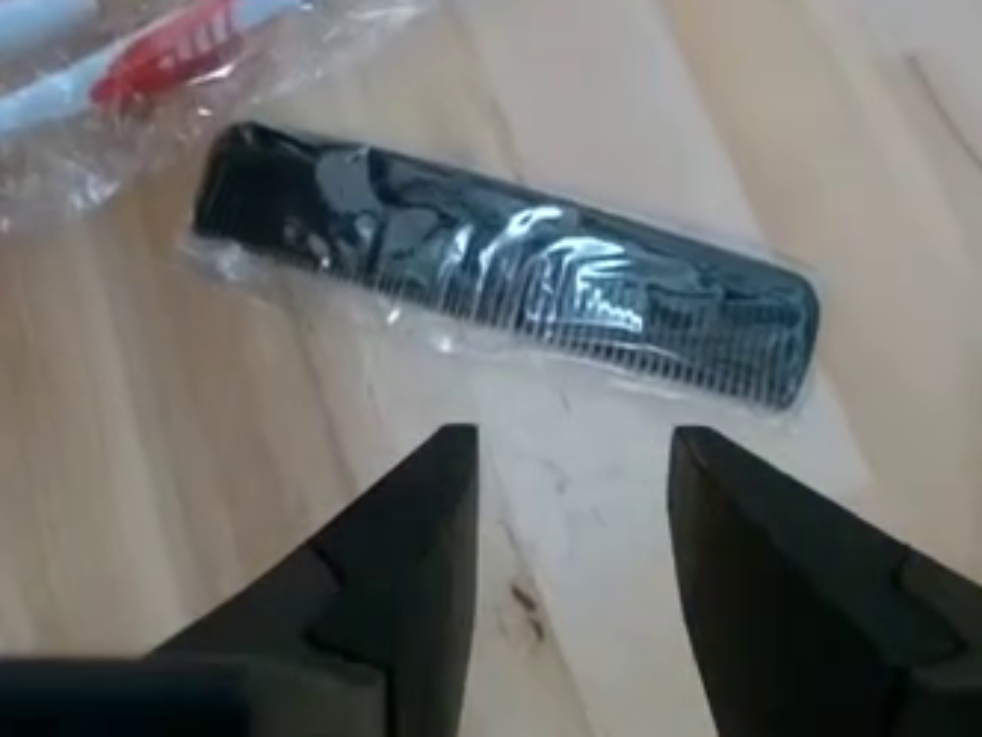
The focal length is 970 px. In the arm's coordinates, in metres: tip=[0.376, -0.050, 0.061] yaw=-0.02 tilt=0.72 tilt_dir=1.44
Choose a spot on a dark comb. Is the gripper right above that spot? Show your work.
Dark comb: at (474, 250)
Spot straight below the gripper: (503, 539)
Gap right in the picture ≈ -0.006 m
Gap up in the picture ≈ 0.057 m
Picture right, in the arm's axes = (cos(yaw), sin(yaw)) = (cos(-0.02), sin(-0.02)) = (1.000, -0.020)
Picture up, in the arm's axes = (-sin(yaw), cos(yaw)) = (0.020, 1.000)
Move = gap right * picture right + gap up * picture up = -0.006 * (1.000, -0.020) + 0.057 * (0.020, 1.000) = (-0.005, 0.057) m
New position = tip + move = (0.376, -0.050) + (-0.005, 0.057) = (0.371, 0.007) m
Distance to move = sqrt((-0.005)^2 + 0.057^2) = 0.057 m
Lined up (within 0.02 m)? 0.057 >= 0.02, so no
